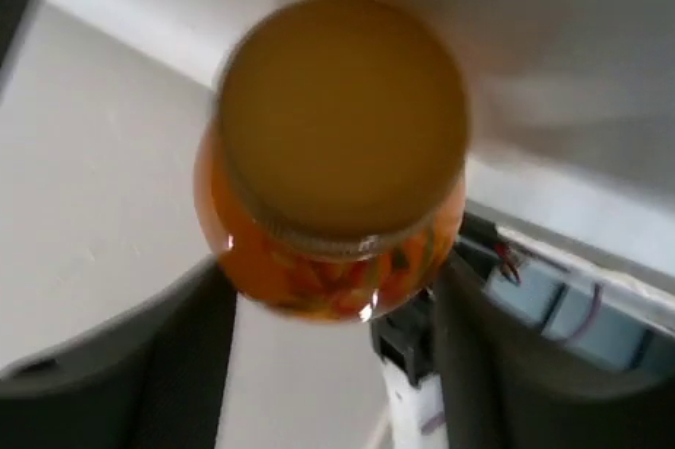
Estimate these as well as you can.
1. From fingertips to the orange bottle at (x=336, y=147), what's the distance, in millimeters?
62 mm
